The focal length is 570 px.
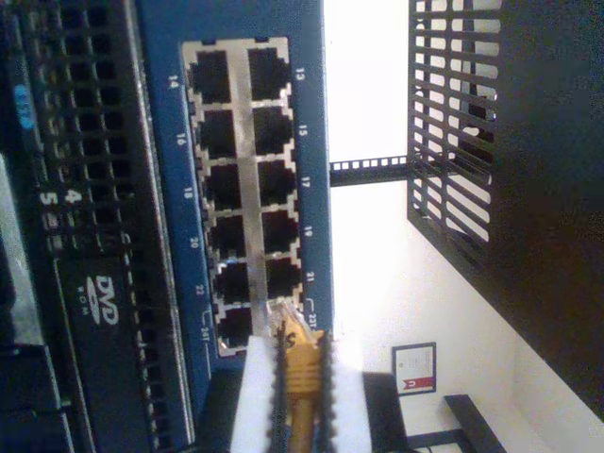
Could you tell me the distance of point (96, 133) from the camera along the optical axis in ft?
0.439

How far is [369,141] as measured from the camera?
2476 mm

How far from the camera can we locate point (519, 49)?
1.167ft

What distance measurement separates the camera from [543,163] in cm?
34.2

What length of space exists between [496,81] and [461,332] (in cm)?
451.3

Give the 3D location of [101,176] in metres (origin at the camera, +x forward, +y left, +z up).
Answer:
(0.138, 0.049, 0.011)

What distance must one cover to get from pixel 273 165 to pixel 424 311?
4.491 m

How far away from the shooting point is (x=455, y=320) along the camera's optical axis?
181.06 inches

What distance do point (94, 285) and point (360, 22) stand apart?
2.108 metres

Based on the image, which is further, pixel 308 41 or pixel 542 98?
pixel 542 98

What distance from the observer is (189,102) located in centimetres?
14.6

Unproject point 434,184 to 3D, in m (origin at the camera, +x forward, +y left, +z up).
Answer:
(0.543, -0.119, 0.037)

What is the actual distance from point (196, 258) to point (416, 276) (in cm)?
431.0

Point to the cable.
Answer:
[300, 378]

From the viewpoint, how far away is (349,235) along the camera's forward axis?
4.154 metres

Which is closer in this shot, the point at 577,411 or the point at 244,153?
the point at 244,153

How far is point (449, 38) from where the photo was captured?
46.3 cm

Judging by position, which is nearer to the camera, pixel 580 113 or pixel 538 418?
pixel 580 113
